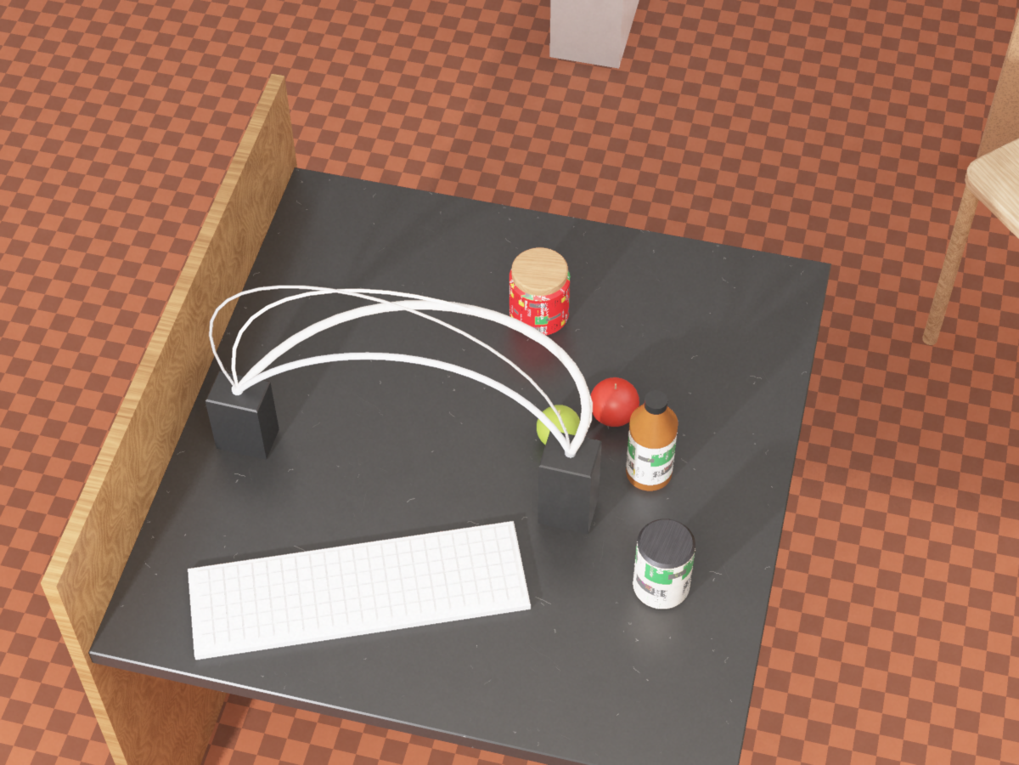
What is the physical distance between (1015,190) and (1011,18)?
1058 mm

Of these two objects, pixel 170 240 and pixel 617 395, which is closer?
pixel 617 395

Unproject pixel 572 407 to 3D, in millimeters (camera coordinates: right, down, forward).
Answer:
(89, 35, 2601)

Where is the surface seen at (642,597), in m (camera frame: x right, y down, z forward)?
(0.172, 0.278, 2.402)

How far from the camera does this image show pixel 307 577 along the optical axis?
2.42 metres

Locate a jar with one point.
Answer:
(540, 290)

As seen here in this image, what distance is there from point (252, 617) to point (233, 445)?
0.27 m

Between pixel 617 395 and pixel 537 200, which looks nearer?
pixel 617 395

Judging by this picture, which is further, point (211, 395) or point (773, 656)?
point (773, 656)

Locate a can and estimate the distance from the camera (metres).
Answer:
(663,563), 2.321 metres

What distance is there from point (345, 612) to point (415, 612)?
0.09 m

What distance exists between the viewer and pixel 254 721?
3.04 metres

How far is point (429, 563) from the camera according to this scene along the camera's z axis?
95.74 inches

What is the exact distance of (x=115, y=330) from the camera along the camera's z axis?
11.579ft

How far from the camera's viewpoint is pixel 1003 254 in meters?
3.63

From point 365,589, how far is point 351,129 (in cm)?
164.2

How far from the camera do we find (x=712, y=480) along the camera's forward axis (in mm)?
2527

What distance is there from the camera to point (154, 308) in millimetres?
3561

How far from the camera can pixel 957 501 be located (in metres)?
3.29
